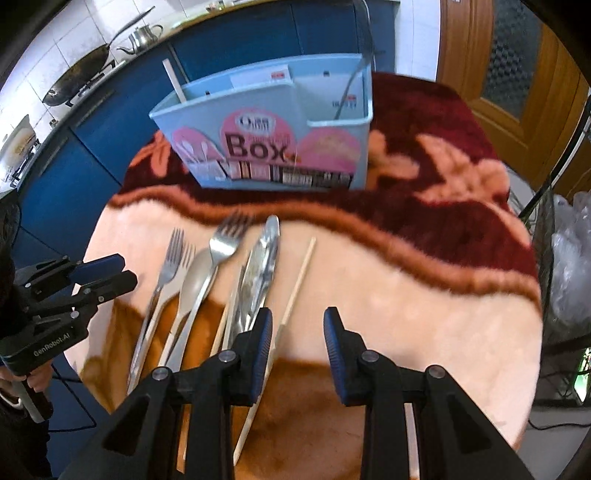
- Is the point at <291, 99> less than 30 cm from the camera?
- Yes.
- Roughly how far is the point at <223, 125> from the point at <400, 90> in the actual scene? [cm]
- 30.3 cm.
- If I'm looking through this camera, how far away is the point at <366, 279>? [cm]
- 15.7 cm.
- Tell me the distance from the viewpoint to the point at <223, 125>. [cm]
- 14.7 cm.
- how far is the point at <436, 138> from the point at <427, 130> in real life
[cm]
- 1.8 cm.
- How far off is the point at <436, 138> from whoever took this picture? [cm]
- 20.4 cm.
